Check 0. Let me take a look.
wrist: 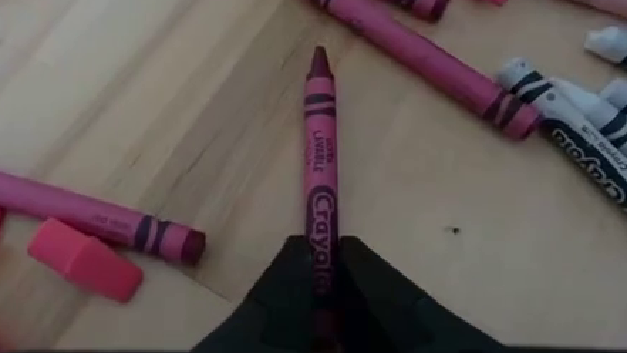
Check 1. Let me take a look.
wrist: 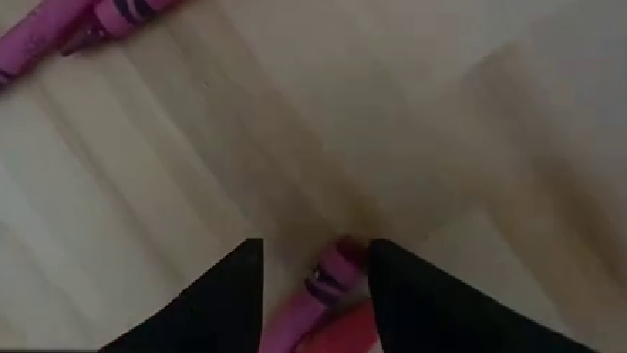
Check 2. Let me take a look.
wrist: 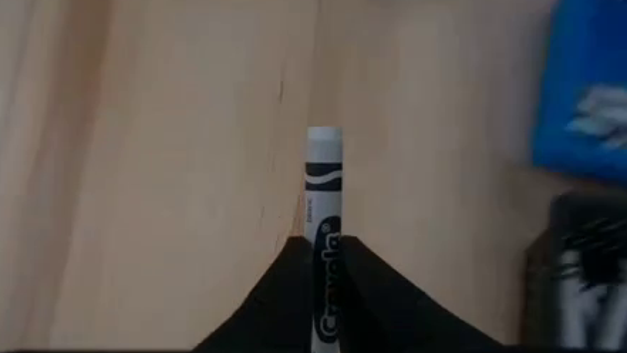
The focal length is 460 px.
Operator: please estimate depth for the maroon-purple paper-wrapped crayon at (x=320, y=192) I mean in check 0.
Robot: 11.0 centimetres
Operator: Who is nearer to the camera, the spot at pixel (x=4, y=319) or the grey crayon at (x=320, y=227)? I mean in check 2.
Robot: the grey crayon at (x=320, y=227)
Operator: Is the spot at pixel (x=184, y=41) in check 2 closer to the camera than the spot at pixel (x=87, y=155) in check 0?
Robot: no
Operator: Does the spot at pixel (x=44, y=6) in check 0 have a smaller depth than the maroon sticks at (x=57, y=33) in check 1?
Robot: no
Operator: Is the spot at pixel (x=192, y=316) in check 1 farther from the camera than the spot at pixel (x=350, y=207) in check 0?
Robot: no
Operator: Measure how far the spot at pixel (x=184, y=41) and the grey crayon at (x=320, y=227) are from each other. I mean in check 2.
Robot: 17.2 centimetres
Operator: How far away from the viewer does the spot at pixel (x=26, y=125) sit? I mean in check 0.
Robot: 11.7 centimetres
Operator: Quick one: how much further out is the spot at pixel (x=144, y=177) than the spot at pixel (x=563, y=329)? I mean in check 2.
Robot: 4.1 centimetres
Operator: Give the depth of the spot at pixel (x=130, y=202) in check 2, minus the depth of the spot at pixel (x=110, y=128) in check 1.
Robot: 11.1 centimetres
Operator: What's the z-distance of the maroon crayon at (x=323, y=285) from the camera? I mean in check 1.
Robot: 10.4 centimetres
